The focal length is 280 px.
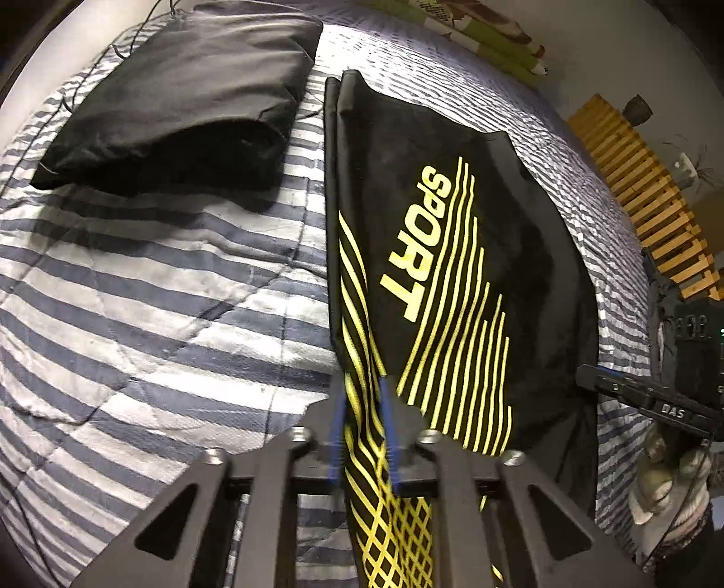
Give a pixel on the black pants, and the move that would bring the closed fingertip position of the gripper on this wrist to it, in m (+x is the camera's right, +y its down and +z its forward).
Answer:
(457, 281), offset (0.057, -0.051, 0.030)

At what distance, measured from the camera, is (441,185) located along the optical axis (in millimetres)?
192

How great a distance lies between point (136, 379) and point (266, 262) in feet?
0.30

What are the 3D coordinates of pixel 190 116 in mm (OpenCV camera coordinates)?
(-94, -105, 103)

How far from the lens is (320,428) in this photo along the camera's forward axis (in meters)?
0.08

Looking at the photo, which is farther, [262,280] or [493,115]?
[493,115]

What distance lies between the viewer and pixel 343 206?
0.15 metres

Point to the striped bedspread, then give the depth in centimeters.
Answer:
(150, 326), 10.6 centimeters

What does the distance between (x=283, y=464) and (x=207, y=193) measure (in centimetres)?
14.8

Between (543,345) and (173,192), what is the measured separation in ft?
0.88

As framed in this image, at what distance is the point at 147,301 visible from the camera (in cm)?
10.8

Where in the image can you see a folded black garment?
(180, 94)

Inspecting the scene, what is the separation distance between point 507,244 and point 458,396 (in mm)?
127

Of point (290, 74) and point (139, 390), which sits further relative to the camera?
point (290, 74)

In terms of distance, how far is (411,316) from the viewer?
143mm

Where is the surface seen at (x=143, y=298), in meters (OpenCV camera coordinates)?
(-0.109, -0.005, 0.108)

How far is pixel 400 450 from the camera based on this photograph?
0.07m

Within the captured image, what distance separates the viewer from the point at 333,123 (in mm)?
171

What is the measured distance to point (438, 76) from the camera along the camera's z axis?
1.109 feet

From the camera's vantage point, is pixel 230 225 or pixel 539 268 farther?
pixel 539 268
